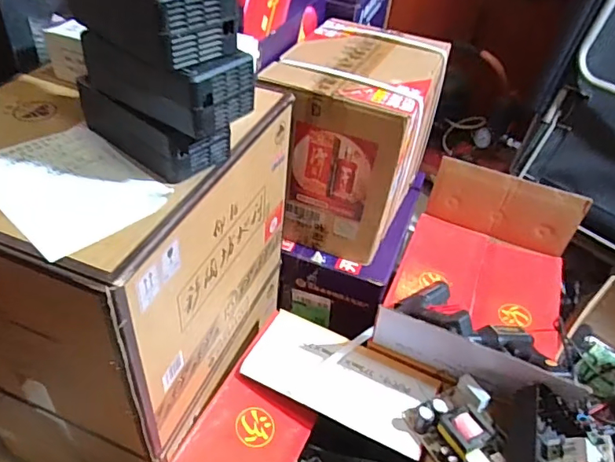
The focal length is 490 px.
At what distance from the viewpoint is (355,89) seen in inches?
27.57

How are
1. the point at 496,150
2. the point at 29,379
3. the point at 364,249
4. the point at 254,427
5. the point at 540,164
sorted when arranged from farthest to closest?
the point at 496,150 > the point at 540,164 > the point at 364,249 > the point at 254,427 > the point at 29,379

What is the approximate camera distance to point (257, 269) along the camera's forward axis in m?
0.748

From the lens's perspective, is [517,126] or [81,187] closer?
[81,187]

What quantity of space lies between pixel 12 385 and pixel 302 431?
0.387m

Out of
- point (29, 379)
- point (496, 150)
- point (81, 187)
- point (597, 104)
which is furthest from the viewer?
point (496, 150)

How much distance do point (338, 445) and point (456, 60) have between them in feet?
3.541

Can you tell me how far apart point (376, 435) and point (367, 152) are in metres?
0.392

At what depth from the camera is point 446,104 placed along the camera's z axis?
4.716ft

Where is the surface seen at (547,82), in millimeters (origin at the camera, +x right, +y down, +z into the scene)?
(533, -329, 1113)

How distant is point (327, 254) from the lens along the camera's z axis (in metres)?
0.863

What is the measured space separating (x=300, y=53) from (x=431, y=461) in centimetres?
62.1

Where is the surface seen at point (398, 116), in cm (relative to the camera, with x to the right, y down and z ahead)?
(12.1, -15.2, 66.1)

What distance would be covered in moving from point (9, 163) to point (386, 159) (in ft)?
1.532

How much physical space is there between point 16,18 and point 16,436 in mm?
614

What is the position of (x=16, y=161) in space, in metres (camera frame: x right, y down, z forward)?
(-0.295, -0.070, 0.492)

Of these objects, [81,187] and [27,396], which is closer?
[81,187]

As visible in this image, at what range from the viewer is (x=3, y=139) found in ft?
1.736

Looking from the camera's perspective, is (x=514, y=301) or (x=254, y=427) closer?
(x=254, y=427)

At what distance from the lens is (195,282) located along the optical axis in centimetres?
54.6

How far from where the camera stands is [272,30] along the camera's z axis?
71.6cm

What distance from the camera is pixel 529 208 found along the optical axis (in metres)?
0.936

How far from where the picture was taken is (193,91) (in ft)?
1.360
